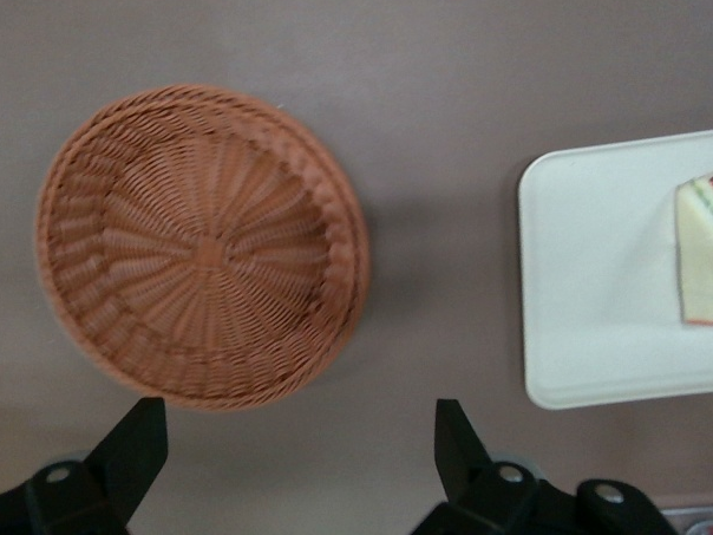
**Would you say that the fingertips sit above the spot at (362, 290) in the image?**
no

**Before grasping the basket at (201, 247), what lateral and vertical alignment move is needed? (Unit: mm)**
118 left; 16 up

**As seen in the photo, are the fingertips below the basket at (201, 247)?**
yes

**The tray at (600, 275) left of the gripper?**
no

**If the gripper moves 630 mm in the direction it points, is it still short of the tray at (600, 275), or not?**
no

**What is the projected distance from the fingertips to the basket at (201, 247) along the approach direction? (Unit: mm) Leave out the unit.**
284

